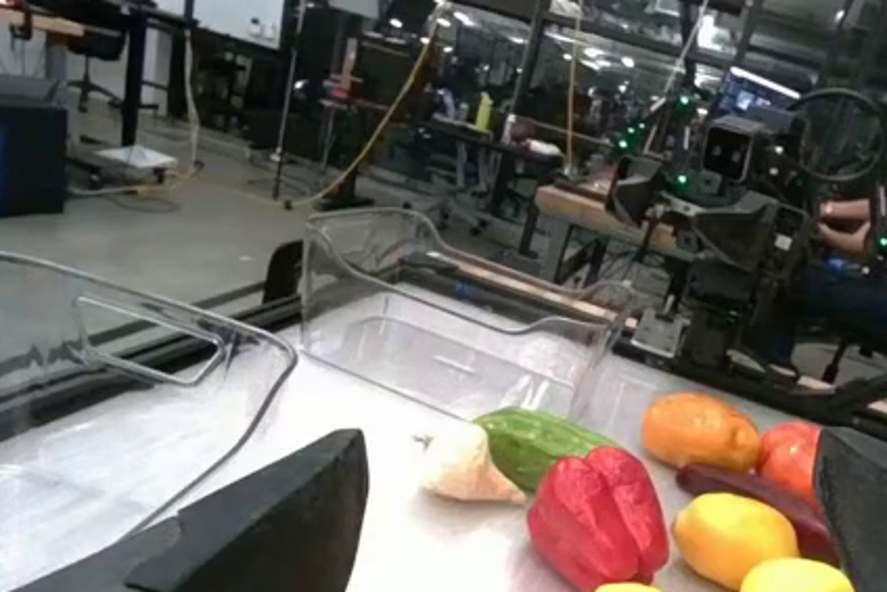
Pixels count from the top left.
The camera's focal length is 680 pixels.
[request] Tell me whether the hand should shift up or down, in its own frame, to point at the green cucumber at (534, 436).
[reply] Shift down.
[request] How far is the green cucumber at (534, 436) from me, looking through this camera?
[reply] Depth: 442mm.
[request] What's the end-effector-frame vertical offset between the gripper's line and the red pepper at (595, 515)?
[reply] Approximately 149mm down.
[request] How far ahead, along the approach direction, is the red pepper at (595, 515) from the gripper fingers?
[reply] It's 207mm.
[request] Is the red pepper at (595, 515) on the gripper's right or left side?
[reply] Confirmed: right.
